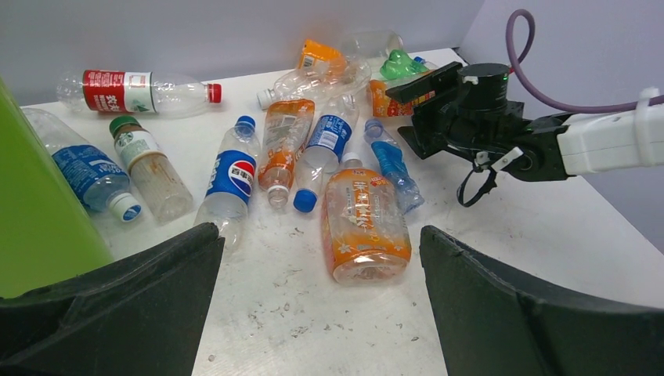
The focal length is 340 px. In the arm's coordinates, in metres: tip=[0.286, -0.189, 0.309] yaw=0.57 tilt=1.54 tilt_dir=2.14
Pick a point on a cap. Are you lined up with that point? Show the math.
Cap: at (125, 207)
Where the gripper would land if it went straight down: (272, 363)
Error right in the picture ≈ -0.200 m
Error up in the picture ≈ 0.153 m
Picture right, in the arm's axes = (cos(yaw), sin(yaw)) = (cos(0.57), sin(0.57)) = (0.842, 0.540)
Picture up, in the arm's axes = (-sin(yaw), cos(yaw)) = (-0.540, 0.842)
Move = error right * picture right + error up * picture up = -0.200 * (0.842, 0.540) + 0.153 * (-0.540, 0.842) = (-0.251, 0.021) m
Target = tip + move = (0.286, -0.189) + (-0.251, 0.021) = (0.035, -0.168) m
Length of the move = sqrt((-0.251)^2 + 0.021^2) = 0.252 m
Lined up (within 0.02 m)? 0.252 >= 0.02, so no
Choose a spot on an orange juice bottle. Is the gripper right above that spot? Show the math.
Orange juice bottle: at (365, 230)
Where the gripper would land if it went straight down: (272, 363)
Error right in the picture ≈ 0.093 m
Error up in the picture ≈ 0.143 m
Picture right, in the arm's axes = (cos(yaw), sin(yaw)) = (cos(0.57), sin(0.57)) = (0.842, 0.540)
Picture up, in the arm's axes = (-sin(yaw), cos(yaw)) = (-0.540, 0.842)
Move = error right * picture right + error up * picture up = 0.093 * (0.842, 0.540) + 0.143 * (-0.540, 0.842) = (0.001, 0.171) m
Target = tip + move = (0.286, -0.189) + (0.001, 0.171) = (0.287, -0.018) m
Length of the move = sqrt(0.001^2 + 0.171^2) = 0.171 m
Lined up (within 0.02 m)? 0.171 >= 0.02, so no
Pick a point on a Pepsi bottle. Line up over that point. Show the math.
Pepsi bottle: at (222, 211)
Where the gripper would land if it went straight down: (272, 363)
Error right in the picture ≈ -0.085 m
Error up in the picture ≈ 0.159 m
Picture right, in the arm's axes = (cos(yaw), sin(yaw)) = (cos(0.57), sin(0.57)) = (0.842, 0.540)
Picture up, in the arm's axes = (-sin(yaw), cos(yaw)) = (-0.540, 0.842)
Move = error right * picture right + error up * picture up = -0.085 * (0.842, 0.540) + 0.159 * (-0.540, 0.842) = (-0.157, 0.088) m
Target = tip + move = (0.286, -0.189) + (-0.157, 0.088) = (0.129, -0.101) m
Length of the move = sqrt((-0.157)^2 + 0.088^2) = 0.180 m
Already lined up (within 0.02 m)? 0.180 >= 0.02, so no
